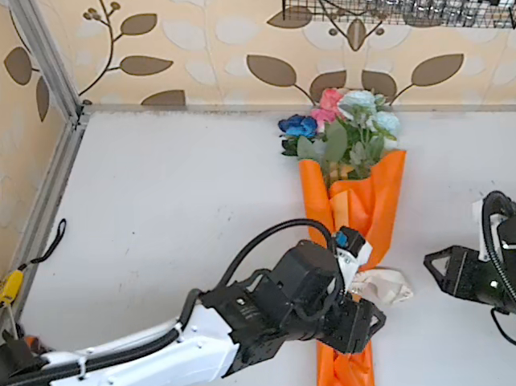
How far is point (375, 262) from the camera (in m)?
0.959
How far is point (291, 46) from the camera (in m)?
1.146
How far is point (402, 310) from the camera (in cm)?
93.8
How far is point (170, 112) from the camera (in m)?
1.234
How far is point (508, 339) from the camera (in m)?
0.766
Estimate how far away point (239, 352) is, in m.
0.583
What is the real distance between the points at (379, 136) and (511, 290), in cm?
54.5
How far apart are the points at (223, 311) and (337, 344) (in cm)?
19.0
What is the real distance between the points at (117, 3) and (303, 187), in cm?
47.9
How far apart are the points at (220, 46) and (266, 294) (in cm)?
64.0
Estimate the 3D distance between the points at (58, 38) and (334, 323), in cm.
80.4
